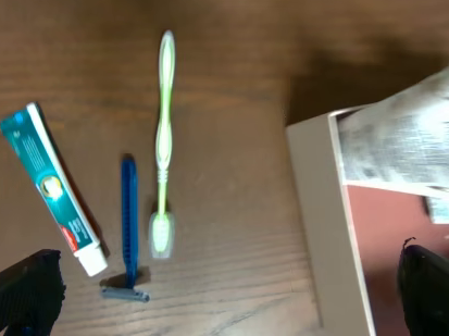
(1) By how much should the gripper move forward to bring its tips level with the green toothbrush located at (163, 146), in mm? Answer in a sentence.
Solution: Looking down the gripper's axis, the fingertips are behind the green toothbrush located at (163, 146) by 200 millimetres.
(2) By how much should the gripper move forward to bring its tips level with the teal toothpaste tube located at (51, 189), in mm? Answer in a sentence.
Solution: Looking down the gripper's axis, the fingertips are behind the teal toothpaste tube located at (51, 189) by 162 millimetres.
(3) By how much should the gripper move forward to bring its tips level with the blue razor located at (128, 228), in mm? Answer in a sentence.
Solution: Looking down the gripper's axis, the fingertips are behind the blue razor located at (128, 228) by 167 millimetres.
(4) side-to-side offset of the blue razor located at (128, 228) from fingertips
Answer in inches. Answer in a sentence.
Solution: Measured left/right from the fingertips, the blue razor located at (128, 228) sits 3.2 inches left.
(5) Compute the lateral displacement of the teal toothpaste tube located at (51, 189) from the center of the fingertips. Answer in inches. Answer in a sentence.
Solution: The left/right displacement of the teal toothpaste tube located at (51, 189) relative to the tool tip is 5.3 inches left.
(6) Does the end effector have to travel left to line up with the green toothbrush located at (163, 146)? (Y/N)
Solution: Y.
